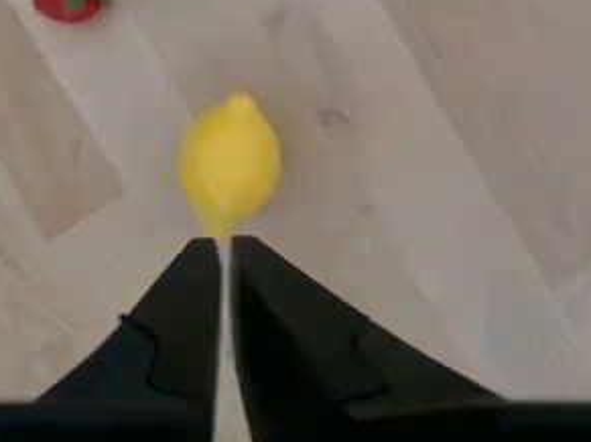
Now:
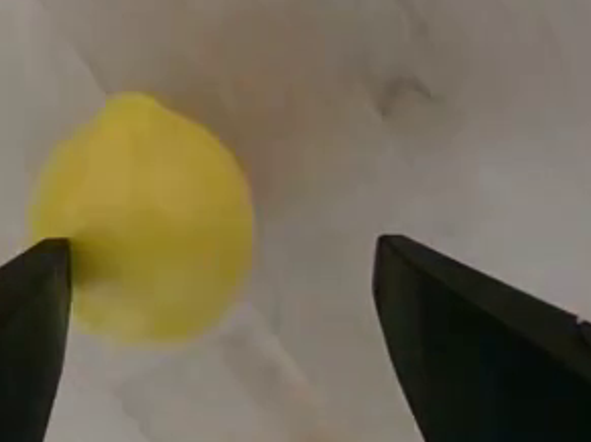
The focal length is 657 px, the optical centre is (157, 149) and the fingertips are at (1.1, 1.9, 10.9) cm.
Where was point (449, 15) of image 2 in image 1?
[352, 82]
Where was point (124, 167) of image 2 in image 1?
[234, 130]
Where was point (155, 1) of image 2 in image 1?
[221, 74]
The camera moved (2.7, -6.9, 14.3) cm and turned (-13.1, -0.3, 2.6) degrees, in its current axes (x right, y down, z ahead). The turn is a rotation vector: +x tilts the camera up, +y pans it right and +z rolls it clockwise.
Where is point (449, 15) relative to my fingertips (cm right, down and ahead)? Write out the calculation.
Same point in image 1: (352, 82)
Lens distortion: small
With the camera's turn undone = (352, 82) rotated by (13.1, 0.3, -2.6) degrees = (359, -86)
Parallax in y = -86 - 15 = -101 px
Pixels from centre = -86 - 149 = -235 px
Depth = (focal length · move down - pixels from centre · move ahead) / parallax = (657 · (-6.9) - (-235) · 14.3) / (-101) = (-4533.3 - (-3360.5)) / (-101) = -1172.8 / (-101) = 11.6 cm
Right of the camera = (x - centre x) · depth / focal length = (449 - 157) · 11.6 / 657 = 5.2 cm
Down from the camera = (y - centre y) · depth / focal length = (15 - 149) · 11.6 / 657 = -2.4 cm
From the fingertips = (right, down, depth) - fingertips = (5.2, -2.4, 11.6) - (1.1, 1.9, 10.9) = (4.1, -4.3, 0.7) cm
Would closing now pinch that exact spot? no
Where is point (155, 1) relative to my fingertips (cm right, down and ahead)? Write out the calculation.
Same point in image 1: (221, 74)
Lens distortion: small
With the camera's turn undone = (221, 74) rotated by (13.1, 0.3, -2.6) degrees = (221, -88)
Parallax in y = -88 - 1 = -89 px
Pixels from centre = -88 - 149 = -237 px
Depth = (focal length · move down - pixels from centre · move ahead) / parallax = (657 · (-6.9) - (-237) · 14.3) / (-89) = (-4533.3 - (-3389.1)) / (-89) = -1144.2 / (-89) = 12.9 cm
Right of the camera = (x - centre x) · depth / focal length = (155 - 157) · 12.9 / 657 = 0.0 cm
Down from the camera = (y - centre y) · depth / focal length = (1 - 149) · 12.9 / 657 = -2.9 cm
From the fingertips = (right, down, depth) - fingertips = (0.0, -2.9, 12.9) - (1.1, 1.9, 10.9) = (-1.1, -4.8, 2.0) cm
Would closing now pinch that exact spot? no
